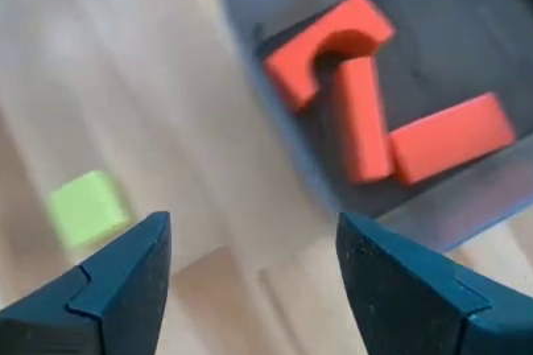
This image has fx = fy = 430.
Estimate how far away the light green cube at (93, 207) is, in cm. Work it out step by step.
Physical size ≈ 3.5 cm
Edge pixels: (55, 227), (119, 195)
Apparent size = √((119 − 55)² + (227 − 195)²) = 72 px
Distance from the camera = focal length × physical size ÷ apparent size = 430 × 3.5 ÷ 72 = 20.9 cm
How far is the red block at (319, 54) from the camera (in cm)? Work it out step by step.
Physical size ≈ 6.3 cm
Edge pixels: (279, 86), (377, 11)
Apparent size = √((377 − 279)² + (86 − 11)²) = 123 px
Distance from the camera = focal length × physical size ÷ apparent size = 430 × 6.3 ÷ 123 = 22.0 cm
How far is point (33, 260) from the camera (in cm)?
24.2
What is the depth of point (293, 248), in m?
0.241
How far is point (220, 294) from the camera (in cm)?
23.8
